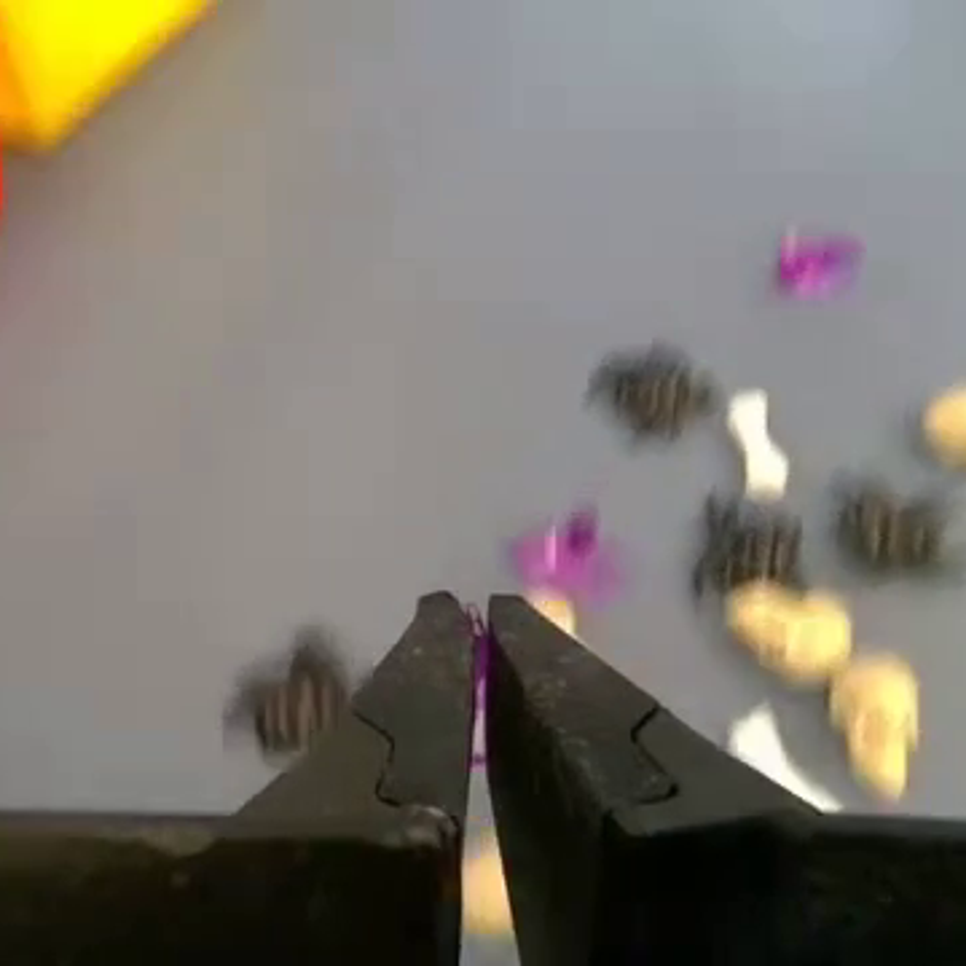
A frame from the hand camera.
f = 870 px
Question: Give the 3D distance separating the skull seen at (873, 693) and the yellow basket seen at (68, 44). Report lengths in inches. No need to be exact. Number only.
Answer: 11

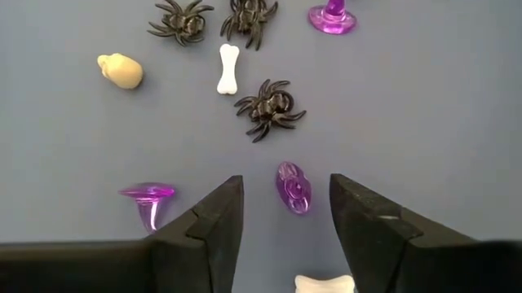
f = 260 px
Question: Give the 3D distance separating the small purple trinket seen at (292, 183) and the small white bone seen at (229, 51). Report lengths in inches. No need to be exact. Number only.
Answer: 3

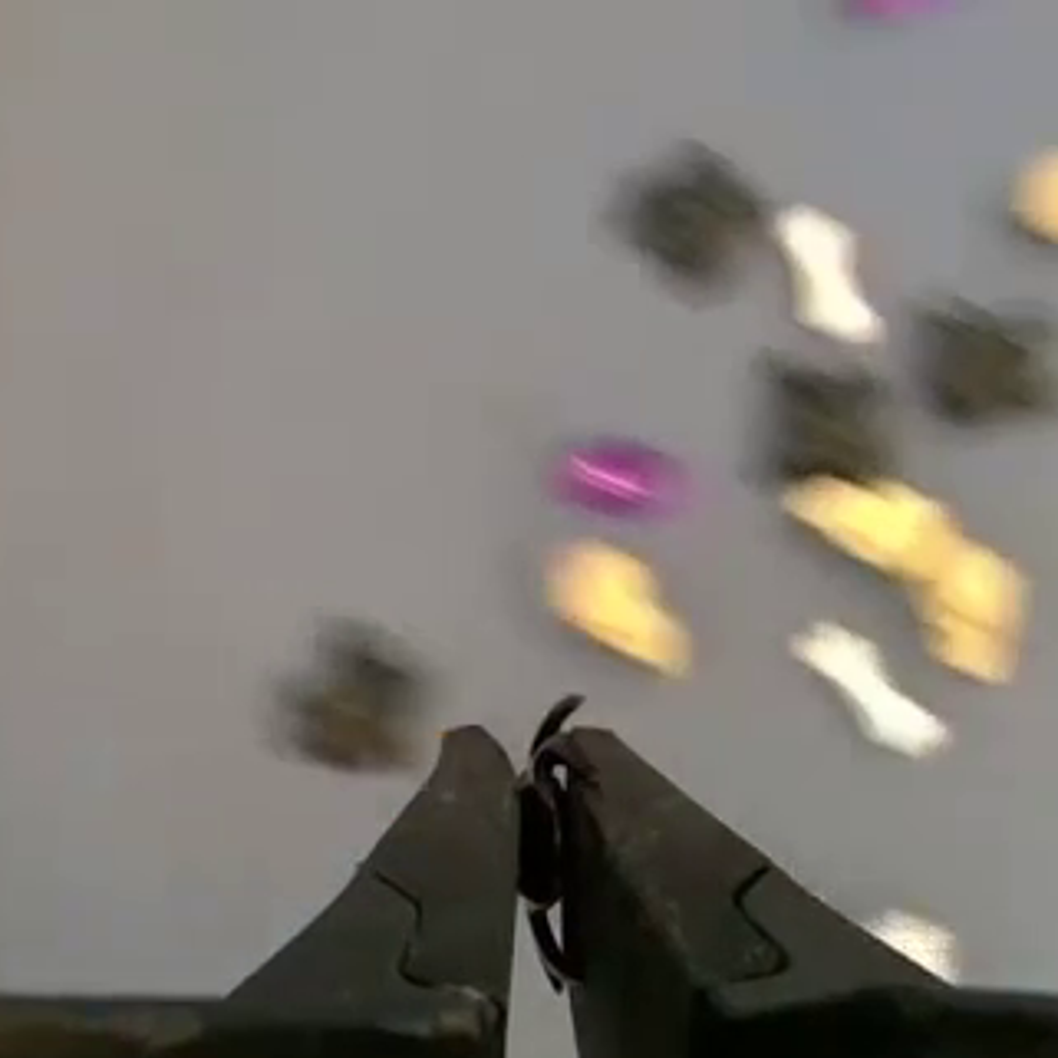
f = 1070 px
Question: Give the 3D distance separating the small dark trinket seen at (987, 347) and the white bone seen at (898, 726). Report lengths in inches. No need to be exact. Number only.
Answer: 3

